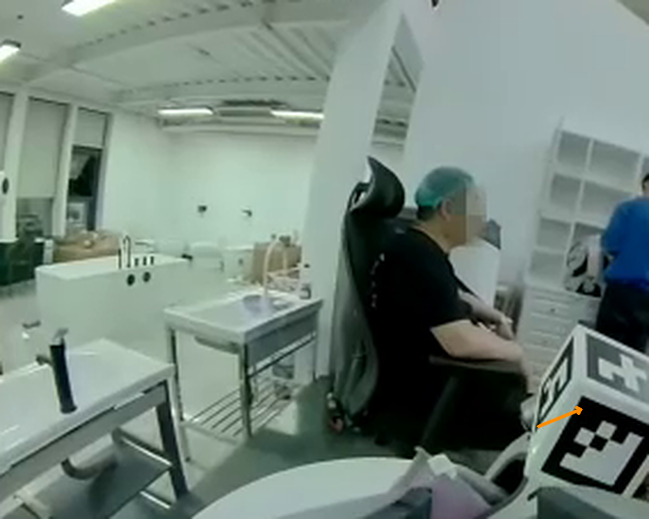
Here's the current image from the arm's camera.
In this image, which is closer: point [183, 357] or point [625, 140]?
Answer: point [625, 140]
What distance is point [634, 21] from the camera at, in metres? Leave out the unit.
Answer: 1.89
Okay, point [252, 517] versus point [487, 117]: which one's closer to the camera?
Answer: point [252, 517]
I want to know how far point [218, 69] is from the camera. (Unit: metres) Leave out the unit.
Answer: 4.68
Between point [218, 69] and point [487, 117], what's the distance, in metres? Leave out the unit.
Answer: 3.71
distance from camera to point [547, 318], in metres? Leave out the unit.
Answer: 1.90
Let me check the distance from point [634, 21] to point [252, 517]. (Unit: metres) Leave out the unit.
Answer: 3.77
